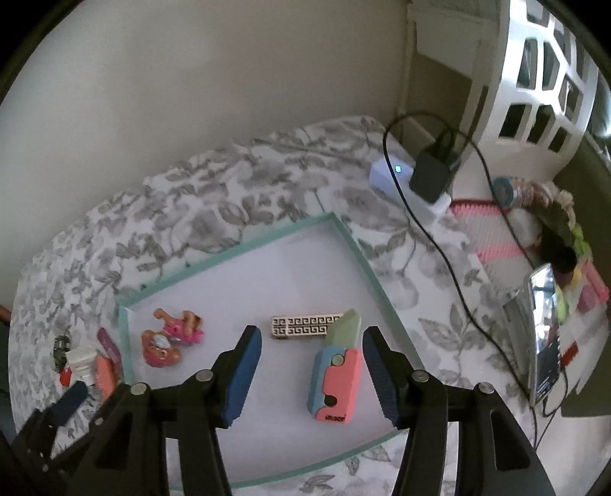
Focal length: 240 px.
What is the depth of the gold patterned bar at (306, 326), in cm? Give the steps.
Actual size ≈ 5.4 cm
Opposite edges: (271, 328), (329, 325)
Size in the image = √((329 - 271)² + (328 - 325)²) = 58 px
Depth = focal length · actual size / size in the image = 240 · 5.4 / 58 = 22.3 cm
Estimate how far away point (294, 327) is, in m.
0.214
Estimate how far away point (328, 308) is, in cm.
23.5
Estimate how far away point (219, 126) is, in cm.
39.0
